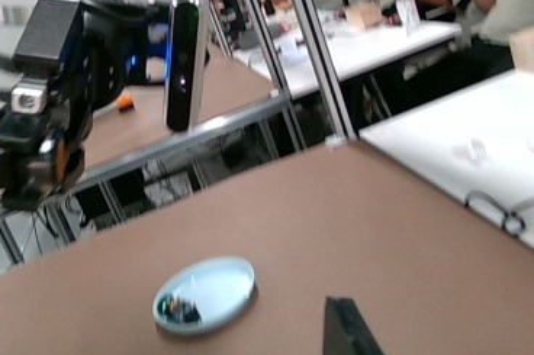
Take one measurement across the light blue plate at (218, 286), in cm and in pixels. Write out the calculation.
True span ≈ 17.5 cm
Edges: (155, 321), (252, 272)
Span in the image = √((252 - 155)² + (321 - 272)²) = 109 px
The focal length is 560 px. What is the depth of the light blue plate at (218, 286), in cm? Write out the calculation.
Distance = focal length · true span / span in the image = 560 · 17.5 / 109 = 89.9 cm
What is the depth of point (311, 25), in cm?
135.6
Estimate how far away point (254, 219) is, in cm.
117.0
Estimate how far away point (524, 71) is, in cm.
141.3
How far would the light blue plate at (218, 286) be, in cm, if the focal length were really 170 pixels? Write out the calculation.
Distance = focal length · true span / span in the image = 170 · 17.5 / 109 = 27.3 cm
